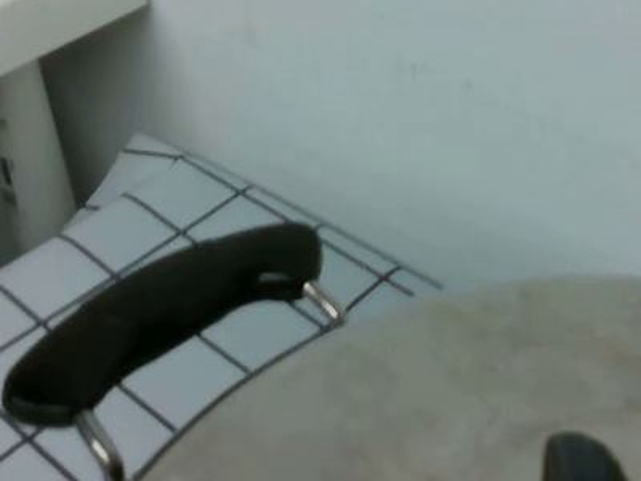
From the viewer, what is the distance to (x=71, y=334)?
0.22m

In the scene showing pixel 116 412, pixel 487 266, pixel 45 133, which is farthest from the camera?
pixel 45 133

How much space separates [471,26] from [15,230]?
362 mm

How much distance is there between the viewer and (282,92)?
1.579 ft

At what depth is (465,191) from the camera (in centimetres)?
42.9

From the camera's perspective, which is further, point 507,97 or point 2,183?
point 2,183

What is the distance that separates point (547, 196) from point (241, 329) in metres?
0.14

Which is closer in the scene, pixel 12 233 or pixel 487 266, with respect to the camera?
pixel 487 266

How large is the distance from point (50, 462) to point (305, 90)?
21.0 centimetres

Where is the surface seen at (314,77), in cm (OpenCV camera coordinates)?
(-0.3, -7.7, 45.9)

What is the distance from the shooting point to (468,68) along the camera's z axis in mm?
397

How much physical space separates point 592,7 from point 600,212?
0.280 feet

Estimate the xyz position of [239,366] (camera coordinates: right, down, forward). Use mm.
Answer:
(-31, 49, 380)

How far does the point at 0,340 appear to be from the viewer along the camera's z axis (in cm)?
39.7

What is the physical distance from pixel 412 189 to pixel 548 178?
0.07 m

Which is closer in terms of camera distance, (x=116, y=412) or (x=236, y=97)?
(x=116, y=412)

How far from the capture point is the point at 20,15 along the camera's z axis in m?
0.50

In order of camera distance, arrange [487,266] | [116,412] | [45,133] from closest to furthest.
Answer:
[116,412]
[487,266]
[45,133]

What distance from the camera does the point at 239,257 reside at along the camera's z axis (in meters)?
0.24

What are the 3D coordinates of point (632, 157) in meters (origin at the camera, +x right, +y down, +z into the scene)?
(0.120, -0.032, 0.369)

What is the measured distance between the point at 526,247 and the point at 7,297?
0.22m

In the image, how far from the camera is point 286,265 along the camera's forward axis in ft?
0.82

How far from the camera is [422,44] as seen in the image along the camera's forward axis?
40.6cm
